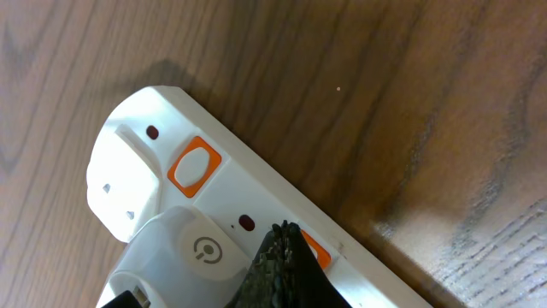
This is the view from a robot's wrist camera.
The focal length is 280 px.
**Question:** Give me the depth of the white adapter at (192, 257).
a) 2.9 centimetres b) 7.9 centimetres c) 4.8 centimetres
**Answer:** b)

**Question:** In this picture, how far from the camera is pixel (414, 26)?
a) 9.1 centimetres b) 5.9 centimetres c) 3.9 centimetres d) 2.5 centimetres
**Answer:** a)

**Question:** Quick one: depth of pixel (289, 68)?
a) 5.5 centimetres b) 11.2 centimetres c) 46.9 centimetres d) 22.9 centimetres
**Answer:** b)

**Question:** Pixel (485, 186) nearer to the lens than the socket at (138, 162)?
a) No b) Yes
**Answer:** b)

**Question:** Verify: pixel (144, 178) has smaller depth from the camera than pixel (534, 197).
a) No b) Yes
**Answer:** a)

